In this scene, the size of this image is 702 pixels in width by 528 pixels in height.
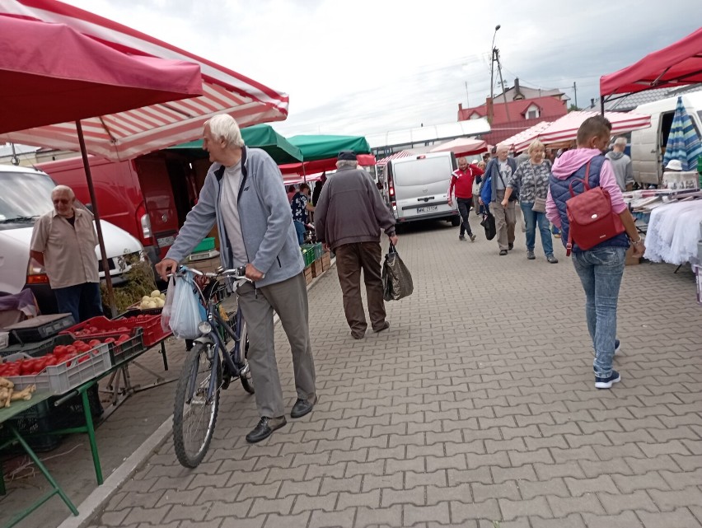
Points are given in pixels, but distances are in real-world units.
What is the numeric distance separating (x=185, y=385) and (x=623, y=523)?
8.14 feet

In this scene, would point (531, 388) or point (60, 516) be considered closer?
point (60, 516)

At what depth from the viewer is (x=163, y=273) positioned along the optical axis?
3.79 m

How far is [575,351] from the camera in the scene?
494cm

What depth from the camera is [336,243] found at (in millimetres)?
6070

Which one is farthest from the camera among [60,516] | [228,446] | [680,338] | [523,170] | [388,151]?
[388,151]

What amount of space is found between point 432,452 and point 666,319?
11.2ft

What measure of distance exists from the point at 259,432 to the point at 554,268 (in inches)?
249

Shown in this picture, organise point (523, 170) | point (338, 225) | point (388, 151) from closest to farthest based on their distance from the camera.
point (338, 225)
point (523, 170)
point (388, 151)

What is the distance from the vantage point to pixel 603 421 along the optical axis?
359cm

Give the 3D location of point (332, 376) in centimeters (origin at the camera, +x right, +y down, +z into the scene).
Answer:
(-17, 100, 511)

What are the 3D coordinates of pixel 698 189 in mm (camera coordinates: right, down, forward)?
(4445, -949, 7340)

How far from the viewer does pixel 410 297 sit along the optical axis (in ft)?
26.5

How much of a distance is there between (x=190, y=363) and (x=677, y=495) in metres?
2.76

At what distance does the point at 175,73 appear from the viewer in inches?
141

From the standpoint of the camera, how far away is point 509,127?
42.6 metres

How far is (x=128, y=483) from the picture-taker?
142 inches

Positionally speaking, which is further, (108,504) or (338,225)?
(338,225)

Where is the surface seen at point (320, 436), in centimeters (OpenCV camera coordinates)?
(-20, 116, 388)

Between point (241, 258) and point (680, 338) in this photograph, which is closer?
point (241, 258)

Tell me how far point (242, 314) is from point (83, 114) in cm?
199

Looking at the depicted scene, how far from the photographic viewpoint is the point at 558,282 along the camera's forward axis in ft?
25.7

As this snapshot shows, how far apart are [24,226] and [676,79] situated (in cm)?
864
